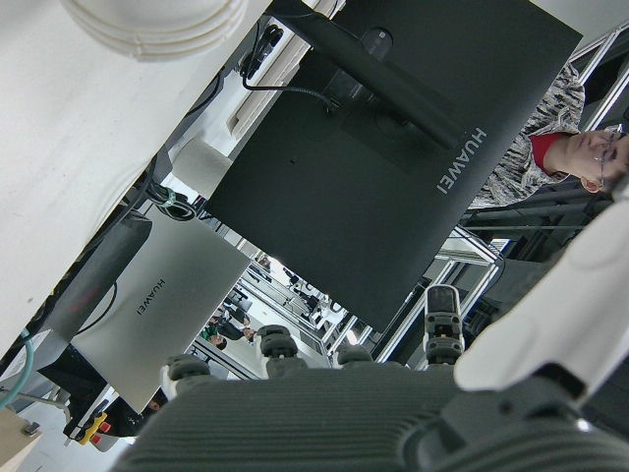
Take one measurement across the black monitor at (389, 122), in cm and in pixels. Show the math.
Physical size ~ 30.8 cm
Endpoints: (302, 64), (481, 184)
Apparent size = sqrt((481 - 302)**2 + (184 - 64)**2) = 216 px
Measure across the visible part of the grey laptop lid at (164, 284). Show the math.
Physical size ~ 31.7 cm
Endpoints: (99, 373), (207, 227)
Apparent size = sqrt((207 - 99)**2 + (373 - 227)**2) = 182 px
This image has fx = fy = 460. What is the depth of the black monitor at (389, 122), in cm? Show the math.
Distance = focal length * physical size / apparent size = 460 * 30.8 / 216 = 65.6 cm
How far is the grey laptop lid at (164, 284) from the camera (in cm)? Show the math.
Distance = focal length * physical size / apparent size = 460 * 31.7 / 182 = 80.1 cm
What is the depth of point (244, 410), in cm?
8.2
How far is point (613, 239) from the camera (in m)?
0.074
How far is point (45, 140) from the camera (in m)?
0.269
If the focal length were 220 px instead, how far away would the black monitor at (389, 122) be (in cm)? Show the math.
Distance = focal length * physical size / apparent size = 220 * 30.8 / 216 = 31.4 cm
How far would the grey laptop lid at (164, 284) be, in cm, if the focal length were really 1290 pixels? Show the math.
Distance = focal length * physical size / apparent size = 1290 * 31.7 / 182 = 224.7 cm
